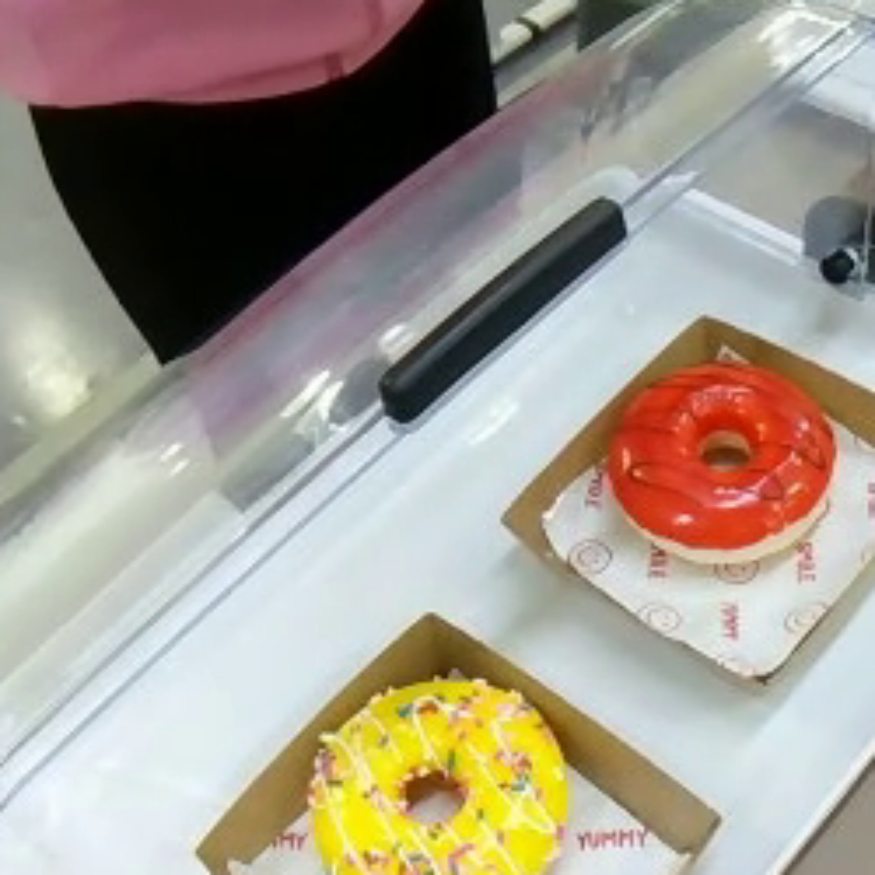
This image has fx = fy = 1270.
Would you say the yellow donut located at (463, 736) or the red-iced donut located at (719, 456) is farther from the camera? The red-iced donut
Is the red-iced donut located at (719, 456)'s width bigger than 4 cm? Yes
